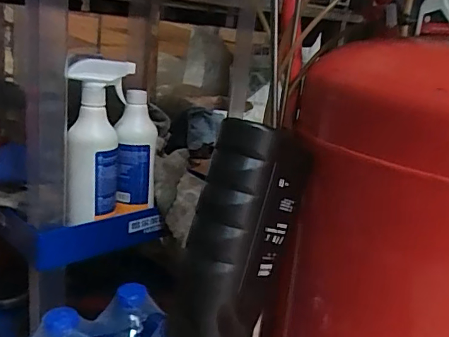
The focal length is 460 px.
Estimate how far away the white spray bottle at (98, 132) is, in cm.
61.7
